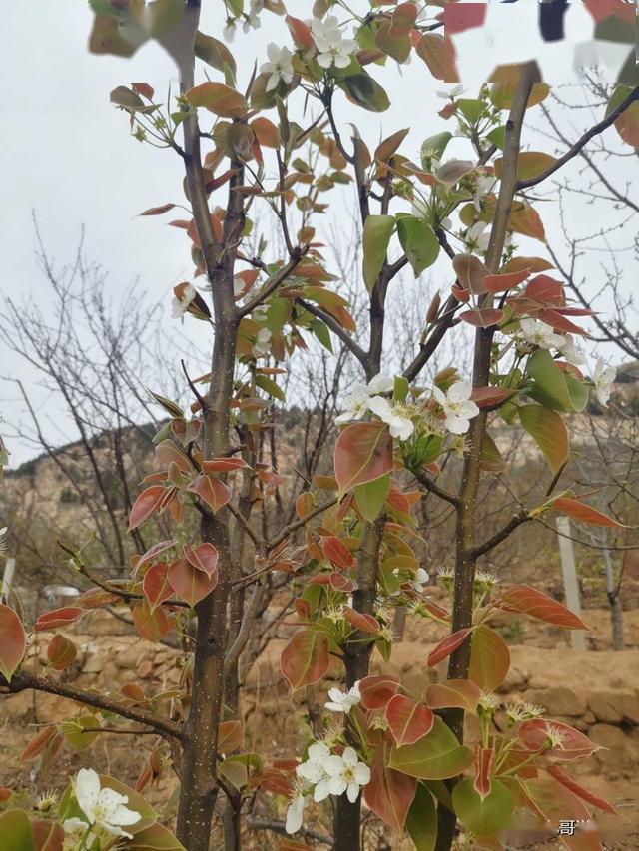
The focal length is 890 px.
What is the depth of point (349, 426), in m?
0.711
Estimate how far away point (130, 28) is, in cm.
85.8
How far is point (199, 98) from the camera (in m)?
0.846
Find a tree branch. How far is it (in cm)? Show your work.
Position in the image: (92, 700)
Edges: (0, 678), (182, 730)
Size in the image = √((182 − 0)² + (730 − 678)²) = 189 px
Real size ≈ 14.5 cm
Depth = focal length × real size ÷ size in the image = 890 × 14.5 ÷ 189 = 68.3 cm
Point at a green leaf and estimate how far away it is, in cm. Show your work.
Position in the image: (432, 755)
Edges: (389, 762), (469, 749)
Size in the image = √((469 − 389)² + (762 − 749)²) = 81 px
Real size ≈ 6.1 cm
Depth = focal length × real size ÷ size in the image = 890 × 6.1 ÷ 81 = 67.0 cm
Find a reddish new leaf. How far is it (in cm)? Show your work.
Position in the image: (539, 607)
Edges: (503, 594), (589, 628)
Size in the image = √((589 − 503)² + (628 − 594)²) = 92 px
Real size ≈ 7.4 cm
Depth = focal length × real size ÷ size in the image = 890 × 7.4 ÷ 92 = 71.6 cm
